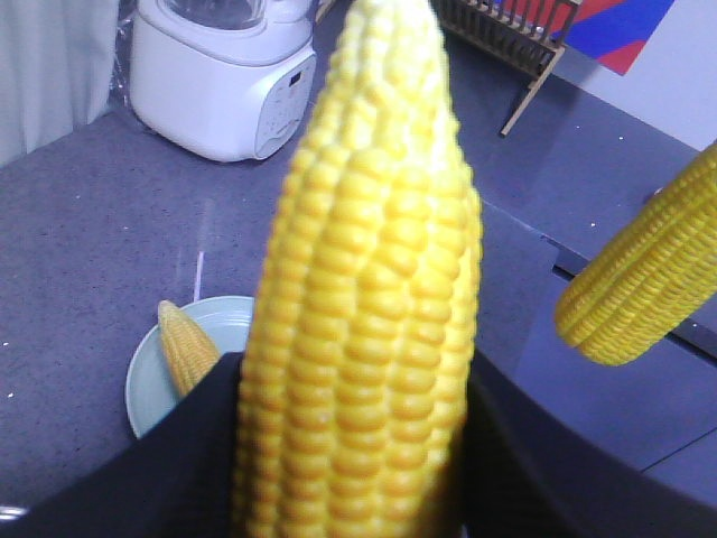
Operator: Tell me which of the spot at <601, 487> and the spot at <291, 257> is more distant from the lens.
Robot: spot at <291, 257>
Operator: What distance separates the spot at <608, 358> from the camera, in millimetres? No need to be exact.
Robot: 293
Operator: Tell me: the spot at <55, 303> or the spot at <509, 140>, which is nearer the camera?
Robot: spot at <55, 303>
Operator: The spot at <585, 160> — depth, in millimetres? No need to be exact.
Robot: 1057
